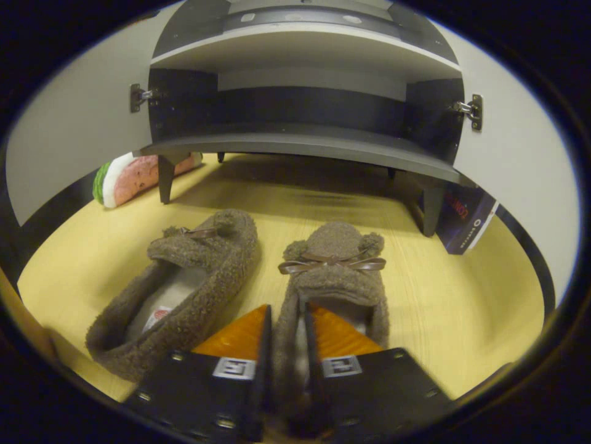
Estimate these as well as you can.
Prompt: What's the distance between pixel (266, 300) and the shoe cabinet @ (298, 145) (inches)?
Response: 7.5

Prompt: If you measured straight from pixel (291, 231) to pixel (148, 191) with a ruler, what would you get (inches)?
Response: 14.4

Prompt: the camera and pixel (330, 87) less than 24in apart?
Response: Yes.

Prompt: Find the distance between pixel (372, 94) and pixel (414, 310). Measure in inches.
Response: 19.4

Prompt: Which lies at the greater depth: the shoe cabinet @ (298, 145) or pixel (148, 191)?
Response: pixel (148, 191)

